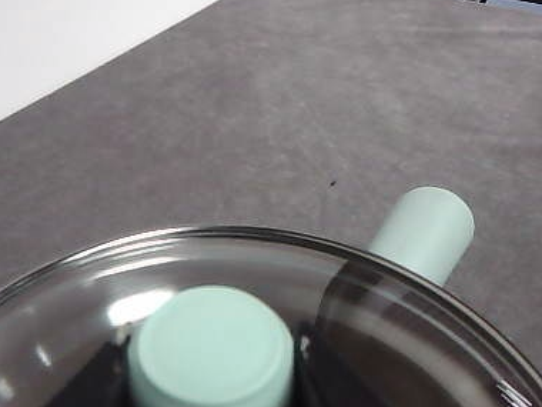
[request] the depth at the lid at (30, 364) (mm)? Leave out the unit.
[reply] 172
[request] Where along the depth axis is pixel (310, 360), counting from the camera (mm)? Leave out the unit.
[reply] 105
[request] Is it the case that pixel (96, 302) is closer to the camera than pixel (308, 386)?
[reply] No
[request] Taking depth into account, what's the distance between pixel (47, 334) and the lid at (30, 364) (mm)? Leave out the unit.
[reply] 9
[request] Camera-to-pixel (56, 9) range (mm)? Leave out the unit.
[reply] 552
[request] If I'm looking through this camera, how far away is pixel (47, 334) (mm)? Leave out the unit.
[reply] 176
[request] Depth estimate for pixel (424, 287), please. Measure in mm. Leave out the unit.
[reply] 187
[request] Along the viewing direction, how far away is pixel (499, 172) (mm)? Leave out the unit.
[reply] 476
